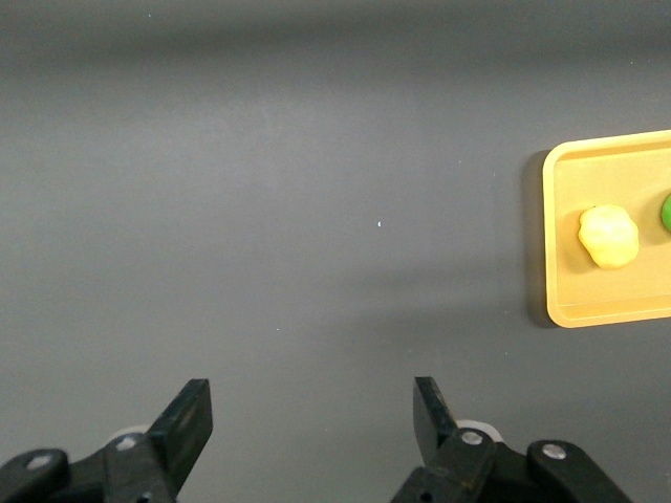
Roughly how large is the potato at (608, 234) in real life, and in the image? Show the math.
Real span ≈ 8.7 cm
Opposite edges: (591, 209), (628, 262)
Span in the image = √((628 − 591)² + (262 − 209)²) = 65 px
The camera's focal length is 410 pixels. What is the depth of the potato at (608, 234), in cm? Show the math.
Distance = focal length × real span ÷ span in the image = 410 × 8.7 ÷ 65 = 54.9 cm
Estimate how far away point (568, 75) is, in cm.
56.0
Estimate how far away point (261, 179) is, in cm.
58.1
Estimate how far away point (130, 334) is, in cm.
61.5
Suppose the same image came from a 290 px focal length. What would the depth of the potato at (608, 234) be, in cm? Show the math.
Distance = focal length × real span ÷ span in the image = 290 × 8.7 ÷ 65 = 38.8 cm
